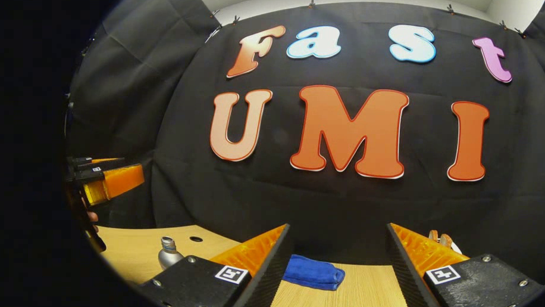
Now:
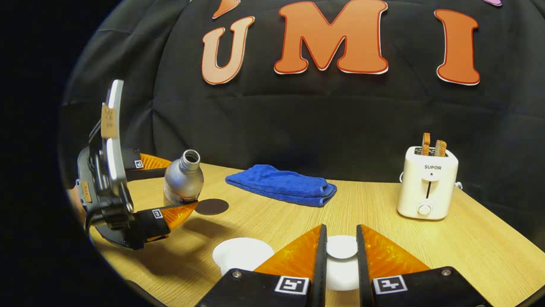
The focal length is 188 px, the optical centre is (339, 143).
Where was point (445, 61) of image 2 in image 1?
[456, 160]
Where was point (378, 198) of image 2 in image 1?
[384, 281]
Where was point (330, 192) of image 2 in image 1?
[341, 278]
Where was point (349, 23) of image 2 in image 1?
[370, 121]
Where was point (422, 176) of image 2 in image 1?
hidden
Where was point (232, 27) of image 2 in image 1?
[248, 97]
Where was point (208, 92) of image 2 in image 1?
[215, 163]
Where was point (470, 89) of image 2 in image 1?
[475, 183]
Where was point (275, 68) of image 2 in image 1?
[291, 161]
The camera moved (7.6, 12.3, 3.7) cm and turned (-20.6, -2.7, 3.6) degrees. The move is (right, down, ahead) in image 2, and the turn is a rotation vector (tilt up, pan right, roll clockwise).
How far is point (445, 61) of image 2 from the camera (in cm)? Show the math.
Same point in image 1: (456, 160)
Lens distortion: too large to triangulate
Depth ≈ 41.5 cm
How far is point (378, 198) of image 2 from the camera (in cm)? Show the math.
Same point in image 1: (384, 281)
Lens distortion: too large to triangulate
Depth ≈ 50.1 cm
